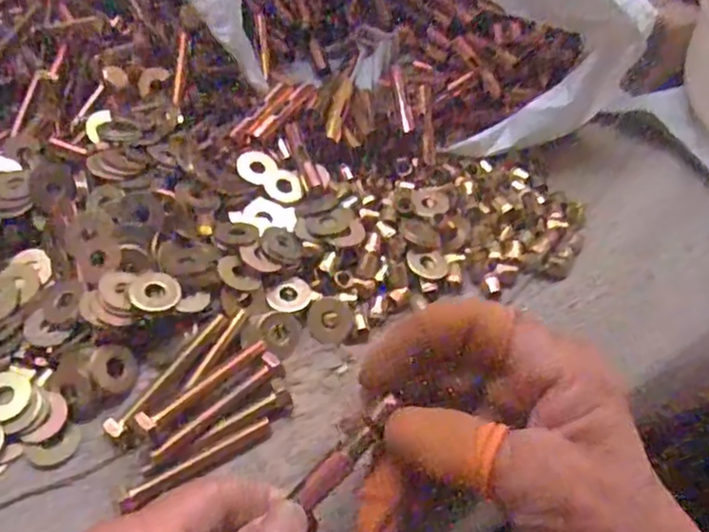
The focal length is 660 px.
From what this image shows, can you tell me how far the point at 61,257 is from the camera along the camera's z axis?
0.300 m

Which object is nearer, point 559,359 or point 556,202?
point 559,359

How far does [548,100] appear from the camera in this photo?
1.178 feet

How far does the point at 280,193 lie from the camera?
33.3 centimetres

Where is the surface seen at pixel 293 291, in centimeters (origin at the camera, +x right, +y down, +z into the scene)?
(-2.9, 1.2, 31.1)

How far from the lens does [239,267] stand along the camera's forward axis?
300 mm

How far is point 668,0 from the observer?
1.310 feet

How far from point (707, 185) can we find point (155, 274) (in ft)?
0.937

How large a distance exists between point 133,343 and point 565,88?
25.2 cm

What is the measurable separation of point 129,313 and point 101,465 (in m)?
0.061

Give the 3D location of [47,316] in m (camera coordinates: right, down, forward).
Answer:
(-0.130, 0.022, 0.282)

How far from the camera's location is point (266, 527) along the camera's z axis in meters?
0.215

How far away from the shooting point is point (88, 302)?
27.1 cm

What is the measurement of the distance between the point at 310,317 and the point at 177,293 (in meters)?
0.061

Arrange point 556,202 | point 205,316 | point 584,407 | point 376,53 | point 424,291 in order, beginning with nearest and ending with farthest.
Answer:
1. point 584,407
2. point 205,316
3. point 424,291
4. point 556,202
5. point 376,53

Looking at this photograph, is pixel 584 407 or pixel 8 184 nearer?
pixel 584 407

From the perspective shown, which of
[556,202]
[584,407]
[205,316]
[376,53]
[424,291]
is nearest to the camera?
[584,407]

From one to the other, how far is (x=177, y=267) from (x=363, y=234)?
0.089 metres

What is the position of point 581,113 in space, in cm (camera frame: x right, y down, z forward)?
(12.1, -8.2, 35.6)

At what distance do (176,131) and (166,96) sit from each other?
29 millimetres

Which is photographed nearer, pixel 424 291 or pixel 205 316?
pixel 205 316

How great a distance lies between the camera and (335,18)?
1.367 ft

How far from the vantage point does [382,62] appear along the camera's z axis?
0.401 m
